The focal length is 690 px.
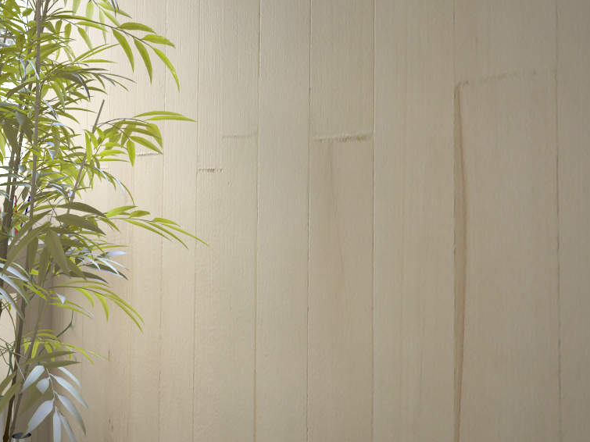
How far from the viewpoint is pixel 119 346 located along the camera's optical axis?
2.15m

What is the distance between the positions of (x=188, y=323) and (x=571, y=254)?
1.08 meters

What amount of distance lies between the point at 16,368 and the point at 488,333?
36.7 inches

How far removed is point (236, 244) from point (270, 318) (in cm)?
21

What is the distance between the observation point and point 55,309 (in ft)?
8.41

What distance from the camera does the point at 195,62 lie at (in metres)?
1.79

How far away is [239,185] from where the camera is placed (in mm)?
1641

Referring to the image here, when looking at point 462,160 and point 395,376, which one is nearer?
point 462,160

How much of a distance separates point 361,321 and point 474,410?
27 centimetres

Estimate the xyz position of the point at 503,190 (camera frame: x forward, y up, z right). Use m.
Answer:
(1.09, 0.05, 0.32)

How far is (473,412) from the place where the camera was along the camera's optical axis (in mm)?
1153

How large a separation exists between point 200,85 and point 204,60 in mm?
66

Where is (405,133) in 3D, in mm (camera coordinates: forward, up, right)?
(1244, 158, 197)

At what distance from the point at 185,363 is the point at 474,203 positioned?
100 cm

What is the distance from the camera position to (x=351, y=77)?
1344mm

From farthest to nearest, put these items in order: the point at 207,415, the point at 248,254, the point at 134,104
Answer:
the point at 134,104 → the point at 207,415 → the point at 248,254

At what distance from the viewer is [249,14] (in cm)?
160

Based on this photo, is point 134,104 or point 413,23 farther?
point 134,104

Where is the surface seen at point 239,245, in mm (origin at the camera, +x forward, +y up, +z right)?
(1645, -58, -132)

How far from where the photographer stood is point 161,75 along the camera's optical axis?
1.93 metres

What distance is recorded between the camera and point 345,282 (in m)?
1.37

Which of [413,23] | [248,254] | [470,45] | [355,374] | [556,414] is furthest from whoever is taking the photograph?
[248,254]

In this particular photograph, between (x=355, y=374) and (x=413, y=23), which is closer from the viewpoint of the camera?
(x=413, y=23)
